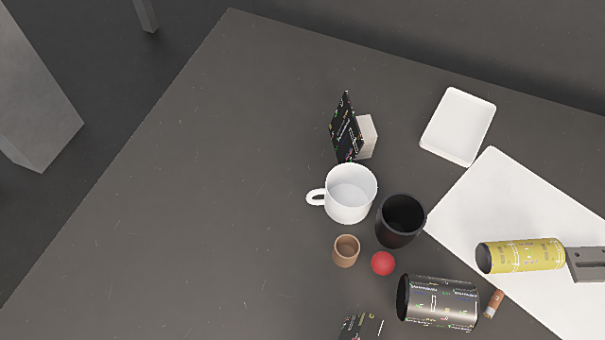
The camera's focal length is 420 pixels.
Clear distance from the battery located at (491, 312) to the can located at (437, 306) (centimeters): 3.0
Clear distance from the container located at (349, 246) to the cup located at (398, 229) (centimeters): 3.7
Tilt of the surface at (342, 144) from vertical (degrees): 12
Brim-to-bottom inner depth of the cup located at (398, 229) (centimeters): 8.8
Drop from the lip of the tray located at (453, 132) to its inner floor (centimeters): 1.3
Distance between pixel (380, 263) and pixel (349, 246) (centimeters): 6.8
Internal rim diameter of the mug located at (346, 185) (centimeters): 8.7
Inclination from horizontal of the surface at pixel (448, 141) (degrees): 0
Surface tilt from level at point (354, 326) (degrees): 76
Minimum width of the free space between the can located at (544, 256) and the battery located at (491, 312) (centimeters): 2.5
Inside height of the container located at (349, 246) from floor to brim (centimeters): 4.0
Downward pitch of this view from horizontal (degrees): 59
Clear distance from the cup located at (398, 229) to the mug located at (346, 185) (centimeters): 1.6
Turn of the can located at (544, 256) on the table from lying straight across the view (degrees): 4
